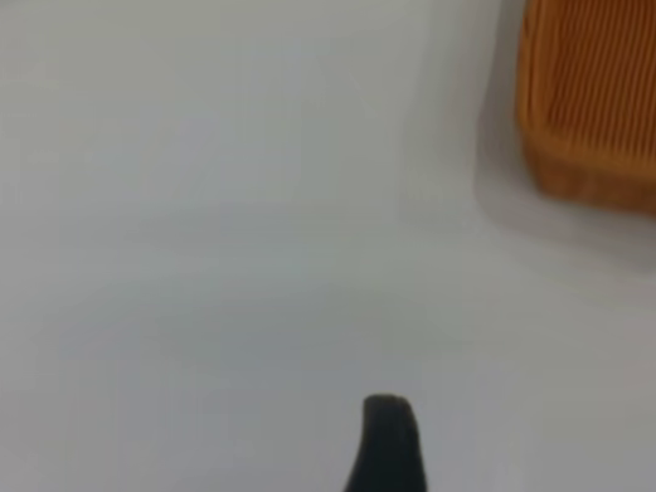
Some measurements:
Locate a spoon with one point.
not in the image
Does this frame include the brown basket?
yes
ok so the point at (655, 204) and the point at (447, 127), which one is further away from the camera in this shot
the point at (447, 127)
